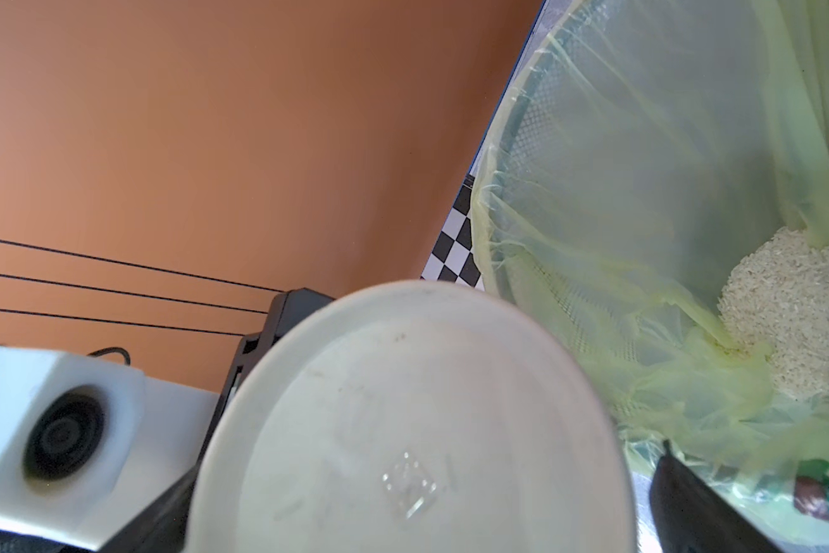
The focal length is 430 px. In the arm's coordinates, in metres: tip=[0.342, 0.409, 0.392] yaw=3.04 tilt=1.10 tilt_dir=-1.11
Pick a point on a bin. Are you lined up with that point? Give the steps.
Bin: pixel (665, 97)
Spot straight below the gripper: (441, 480)
Error right in the picture ≈ 0.020 m
Error up in the picture ≈ 0.188 m
Picture right, in the arm's axes = (cos(yaw), sin(yaw)) = (cos(3.04), sin(3.04)) = (-0.995, 0.101)
Picture up, in the arm's axes = (-sin(yaw), cos(yaw)) = (-0.101, -0.995)
Move = error right × picture right + error up × picture up = 0.020 × (-0.995, 0.101) + 0.188 × (-0.101, -0.995) = (-0.039, -0.185) m
Goal = tip + move = (0.342, 0.409) + (-0.039, -0.185) = (0.303, 0.224) m
Length of the move = √((-0.039)² + (-0.185)²) = 0.189 m
Lined up (within 0.02 m)? 0.189 ≥ 0.02, so no
